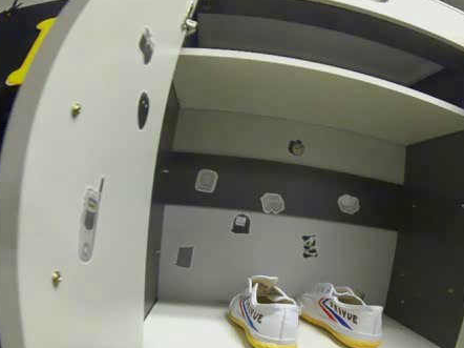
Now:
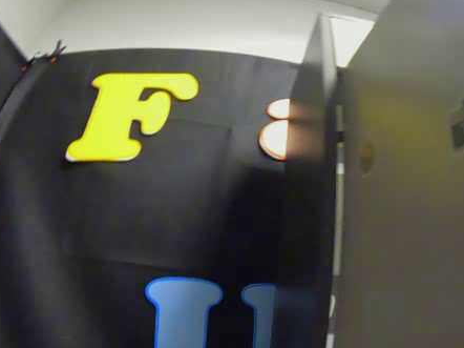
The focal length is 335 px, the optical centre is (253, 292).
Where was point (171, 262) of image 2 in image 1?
hidden
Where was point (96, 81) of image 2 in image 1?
[39, 25]
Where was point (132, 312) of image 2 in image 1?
hidden
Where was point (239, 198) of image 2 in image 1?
hidden
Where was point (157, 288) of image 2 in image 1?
hidden
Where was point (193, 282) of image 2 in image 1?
hidden
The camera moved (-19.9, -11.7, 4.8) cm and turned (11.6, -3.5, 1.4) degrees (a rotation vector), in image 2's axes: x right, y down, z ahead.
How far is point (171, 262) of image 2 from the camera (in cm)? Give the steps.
Match in image 1: hidden, so can't triangulate
Estimated depth ≈ 67.2 cm
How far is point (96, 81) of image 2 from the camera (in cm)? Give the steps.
Match in image 1: (39, 25)
Lens distortion: too large to triangulate
Estimated depth ≈ 64.2 cm
